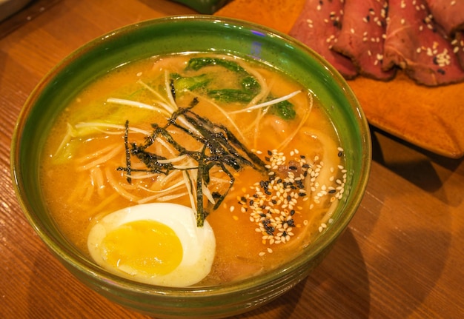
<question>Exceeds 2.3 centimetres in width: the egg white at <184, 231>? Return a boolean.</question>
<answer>True</answer>
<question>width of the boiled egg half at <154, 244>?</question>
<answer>3.7 centimetres.</answer>
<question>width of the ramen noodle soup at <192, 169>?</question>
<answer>15.4 centimetres.</answer>
